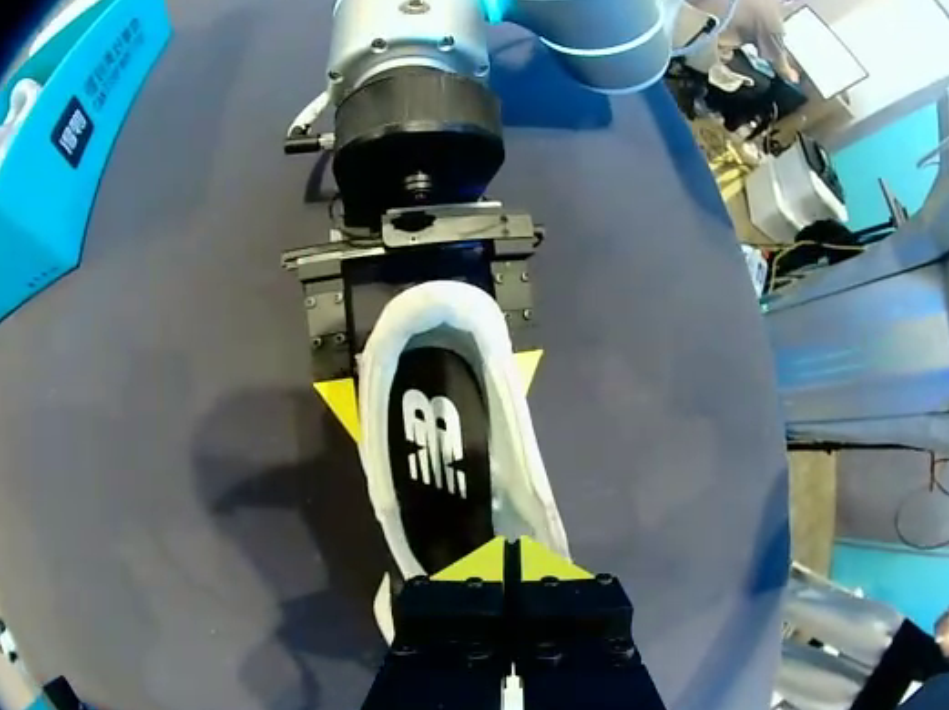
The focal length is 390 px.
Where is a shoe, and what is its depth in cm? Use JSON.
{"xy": [450, 456], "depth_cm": 19.6}
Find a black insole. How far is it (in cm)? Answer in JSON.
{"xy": [438, 414], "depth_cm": 19.3}
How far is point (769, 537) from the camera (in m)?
0.324
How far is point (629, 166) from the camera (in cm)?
31.0
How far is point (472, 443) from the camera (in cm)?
20.0
